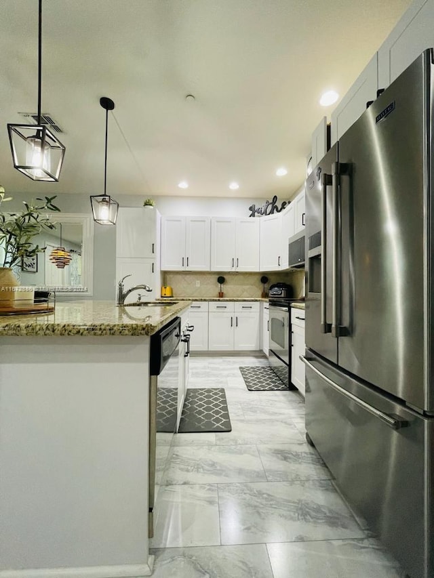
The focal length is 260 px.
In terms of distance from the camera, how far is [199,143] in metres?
3.19

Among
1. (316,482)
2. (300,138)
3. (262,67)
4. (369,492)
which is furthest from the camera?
(300,138)

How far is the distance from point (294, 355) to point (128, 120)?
3.11 m

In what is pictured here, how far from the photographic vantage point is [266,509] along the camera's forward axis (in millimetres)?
1238

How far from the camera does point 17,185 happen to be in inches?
177

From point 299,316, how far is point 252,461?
53.7 inches

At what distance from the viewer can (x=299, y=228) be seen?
3432 millimetres

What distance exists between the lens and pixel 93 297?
15.9 ft

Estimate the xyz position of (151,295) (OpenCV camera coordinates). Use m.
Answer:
(-1.08, 0.10, 4.23)

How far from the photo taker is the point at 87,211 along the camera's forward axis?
15.8 feet

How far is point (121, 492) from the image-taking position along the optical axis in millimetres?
906

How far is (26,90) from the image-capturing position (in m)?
2.45

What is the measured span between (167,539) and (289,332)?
208cm

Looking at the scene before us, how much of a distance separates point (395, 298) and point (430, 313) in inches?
5.4

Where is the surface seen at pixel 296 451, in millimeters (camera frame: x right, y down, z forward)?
(528, 1078, 1701)

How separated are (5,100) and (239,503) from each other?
12.9 ft

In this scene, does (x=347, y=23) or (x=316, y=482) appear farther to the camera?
(x=347, y=23)

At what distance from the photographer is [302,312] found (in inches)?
95.9

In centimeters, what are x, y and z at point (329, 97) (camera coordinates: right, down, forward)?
(107, -182, 244)

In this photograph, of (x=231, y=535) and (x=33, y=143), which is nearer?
(x=231, y=535)

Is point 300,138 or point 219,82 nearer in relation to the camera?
point 219,82

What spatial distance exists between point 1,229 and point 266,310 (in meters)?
3.54

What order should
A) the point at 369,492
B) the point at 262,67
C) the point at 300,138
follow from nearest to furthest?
the point at 369,492 < the point at 262,67 < the point at 300,138
